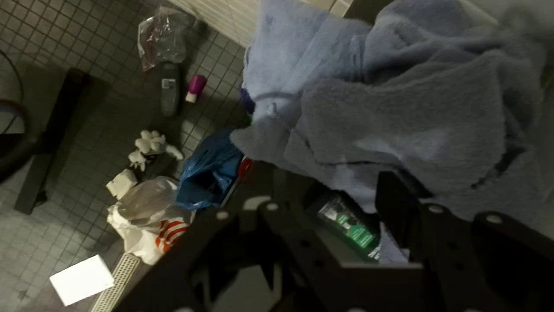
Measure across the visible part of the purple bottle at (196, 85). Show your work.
True size ≈ 11.6 cm
Edge pixels: (189, 101), (201, 75)
Apparent size = sqrt((201 - 189)^2 + (101 - 75)^2) = 29 px
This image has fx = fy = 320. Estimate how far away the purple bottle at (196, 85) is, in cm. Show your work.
Depth = focal length * true size / apparent size = 320 * 11.6 / 29 = 128.0 cm
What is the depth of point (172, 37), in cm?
120.4
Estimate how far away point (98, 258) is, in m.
1.33
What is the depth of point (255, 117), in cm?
39.1
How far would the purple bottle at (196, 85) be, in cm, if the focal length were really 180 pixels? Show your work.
Depth = focal length * true size / apparent size = 180 * 11.6 / 29 = 72.0 cm
